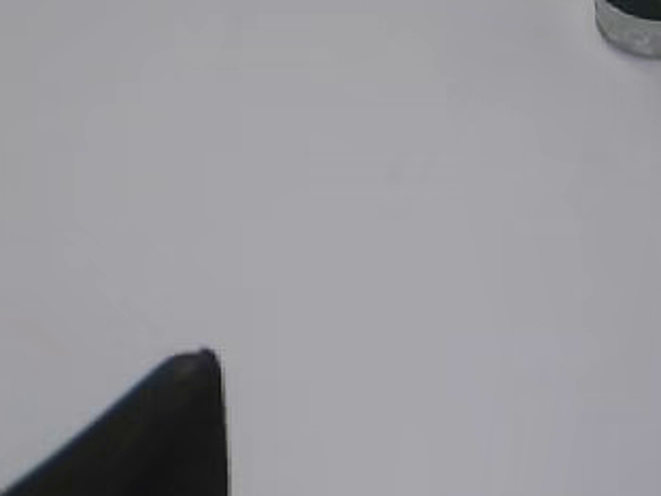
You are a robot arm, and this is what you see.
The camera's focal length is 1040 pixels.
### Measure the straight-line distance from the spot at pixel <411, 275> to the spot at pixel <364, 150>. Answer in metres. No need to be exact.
0.07 m

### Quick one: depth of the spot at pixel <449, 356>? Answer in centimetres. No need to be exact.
40 cm

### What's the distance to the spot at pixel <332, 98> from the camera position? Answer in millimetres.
487 mm

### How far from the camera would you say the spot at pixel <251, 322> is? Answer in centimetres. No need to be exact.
42 cm

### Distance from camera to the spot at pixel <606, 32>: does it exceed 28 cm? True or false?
true

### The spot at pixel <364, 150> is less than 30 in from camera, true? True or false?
true

